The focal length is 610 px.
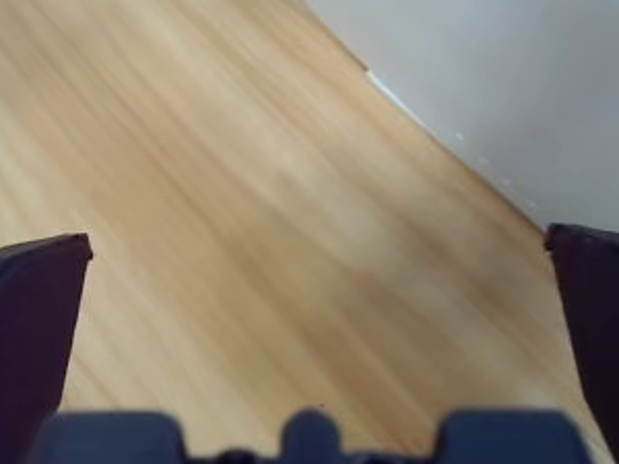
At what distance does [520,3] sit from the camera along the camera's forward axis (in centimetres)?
13.1

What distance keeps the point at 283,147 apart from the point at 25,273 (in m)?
0.18

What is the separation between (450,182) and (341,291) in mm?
61

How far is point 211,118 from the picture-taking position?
0.28 metres

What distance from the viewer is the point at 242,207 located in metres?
0.26

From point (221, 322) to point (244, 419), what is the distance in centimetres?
4.0

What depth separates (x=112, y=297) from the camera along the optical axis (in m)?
0.27

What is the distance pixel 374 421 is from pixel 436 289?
0.181 feet

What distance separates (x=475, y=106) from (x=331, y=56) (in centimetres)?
9.5

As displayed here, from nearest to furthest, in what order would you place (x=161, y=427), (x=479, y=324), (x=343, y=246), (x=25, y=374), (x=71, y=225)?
(x=161, y=427)
(x=25, y=374)
(x=479, y=324)
(x=343, y=246)
(x=71, y=225)

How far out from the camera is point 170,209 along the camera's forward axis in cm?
26.9

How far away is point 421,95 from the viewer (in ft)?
0.75

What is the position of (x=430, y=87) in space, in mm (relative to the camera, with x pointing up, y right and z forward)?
(49, 41, 214)

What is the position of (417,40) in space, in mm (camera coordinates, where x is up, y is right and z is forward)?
(59, 33, 192)

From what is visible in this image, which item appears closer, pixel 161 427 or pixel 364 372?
pixel 161 427

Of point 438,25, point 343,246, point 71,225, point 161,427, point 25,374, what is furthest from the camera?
point 71,225

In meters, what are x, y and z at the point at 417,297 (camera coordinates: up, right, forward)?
(-0.025, 0.042, 0.234)

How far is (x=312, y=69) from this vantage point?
10.64 inches

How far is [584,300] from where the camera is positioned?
10.9cm

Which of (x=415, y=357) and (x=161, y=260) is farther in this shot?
(x=161, y=260)

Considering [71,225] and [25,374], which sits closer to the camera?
[25,374]

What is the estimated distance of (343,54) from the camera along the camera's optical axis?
0.882ft

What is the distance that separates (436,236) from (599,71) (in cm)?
11.8
